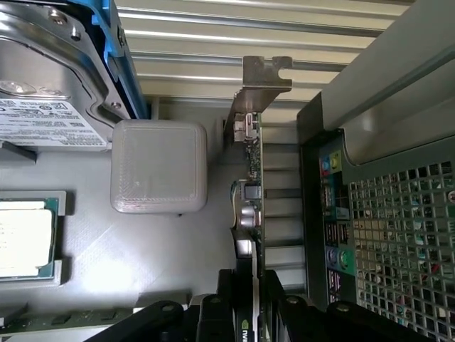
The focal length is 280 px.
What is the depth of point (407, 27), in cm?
12.0
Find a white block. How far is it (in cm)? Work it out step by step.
Position in the image: (158, 164)
Endpoints: (111, 166), (207, 166)
Span in pixels = 207 - 111 = 96 px
True span ~ 2.8 cm
Depth = focal length * true span / span in pixels = 280 * 2.8 / 96 = 8.2 cm
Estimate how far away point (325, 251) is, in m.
0.217
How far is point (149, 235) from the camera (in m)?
0.211
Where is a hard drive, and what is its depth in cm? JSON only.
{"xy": [43, 107], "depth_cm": 12.7}
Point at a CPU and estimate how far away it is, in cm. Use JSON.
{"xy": [21, 239], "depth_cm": 18.3}
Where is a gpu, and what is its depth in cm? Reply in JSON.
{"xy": [249, 192], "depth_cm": 13.6}
